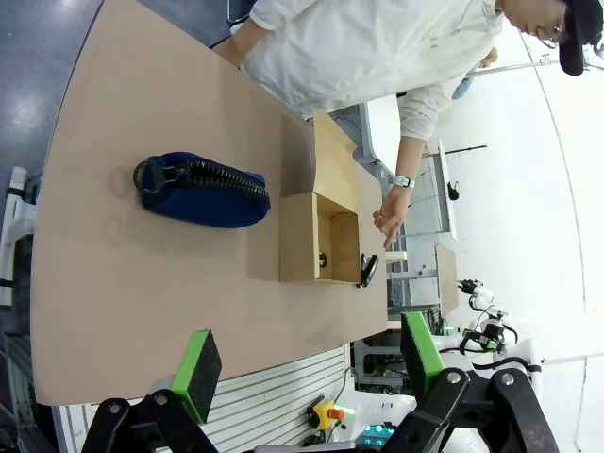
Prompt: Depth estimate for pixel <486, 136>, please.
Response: 4.041 m

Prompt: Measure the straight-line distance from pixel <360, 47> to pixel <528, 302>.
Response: 4.117 m

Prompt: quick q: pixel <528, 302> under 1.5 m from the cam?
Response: no

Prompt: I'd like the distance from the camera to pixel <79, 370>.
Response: 0.327 m

